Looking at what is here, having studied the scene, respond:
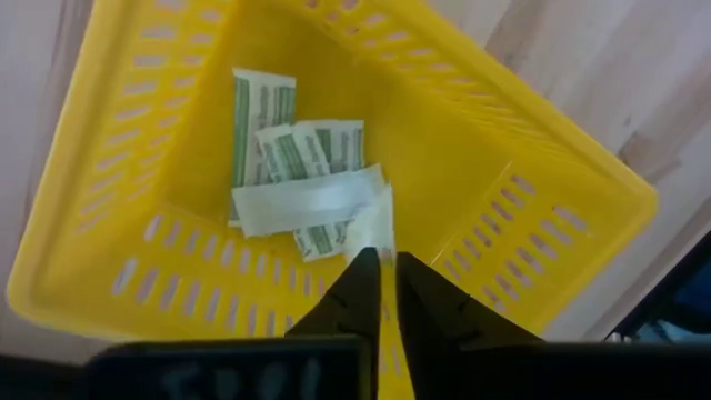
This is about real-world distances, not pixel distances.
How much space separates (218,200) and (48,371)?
118 millimetres

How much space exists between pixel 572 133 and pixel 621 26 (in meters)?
0.088

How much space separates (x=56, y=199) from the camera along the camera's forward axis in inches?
3.04

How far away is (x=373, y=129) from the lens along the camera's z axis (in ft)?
0.454

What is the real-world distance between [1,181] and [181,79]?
82mm

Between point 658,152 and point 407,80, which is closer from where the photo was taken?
point 407,80

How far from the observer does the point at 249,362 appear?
0.036 m

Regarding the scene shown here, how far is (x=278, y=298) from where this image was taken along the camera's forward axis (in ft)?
0.450

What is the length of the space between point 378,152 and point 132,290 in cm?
9.5

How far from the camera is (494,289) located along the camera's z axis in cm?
14.3

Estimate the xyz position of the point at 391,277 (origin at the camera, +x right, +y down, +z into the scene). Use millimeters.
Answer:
(8, 19, 93)

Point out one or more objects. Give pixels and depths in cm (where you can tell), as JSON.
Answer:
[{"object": "thin pale strip", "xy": [383, 227]}, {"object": "yellow basket", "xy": [417, 150], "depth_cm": 14.6}, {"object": "packets", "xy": [291, 157], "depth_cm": 13.2}]

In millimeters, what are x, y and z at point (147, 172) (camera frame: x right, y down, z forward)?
(-70, -10, 119)

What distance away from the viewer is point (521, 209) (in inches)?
5.71

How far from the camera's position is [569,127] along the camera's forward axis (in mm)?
91

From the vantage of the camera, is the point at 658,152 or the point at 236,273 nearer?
the point at 236,273

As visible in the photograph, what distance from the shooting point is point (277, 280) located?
14.4 centimetres

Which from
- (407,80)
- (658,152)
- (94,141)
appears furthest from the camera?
(658,152)
